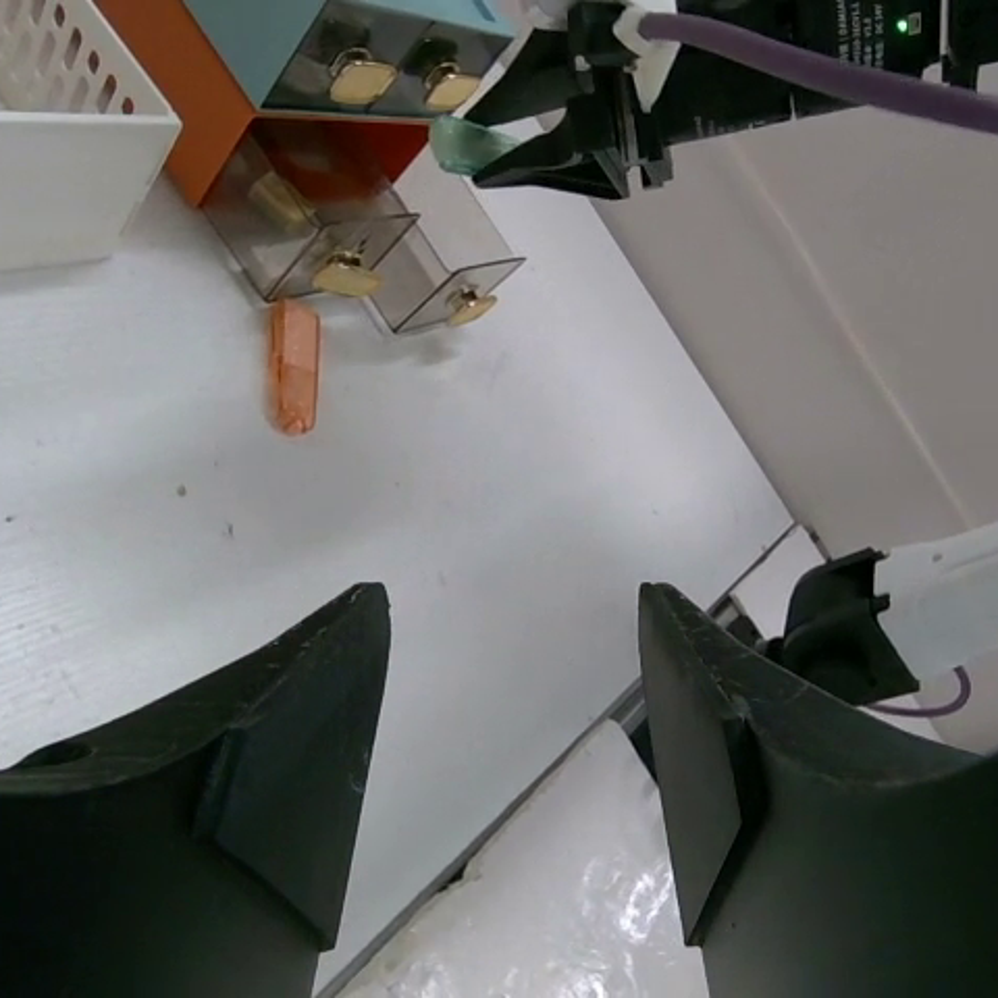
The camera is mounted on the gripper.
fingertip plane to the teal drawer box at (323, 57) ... 336 millimeters
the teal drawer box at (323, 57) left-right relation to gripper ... left
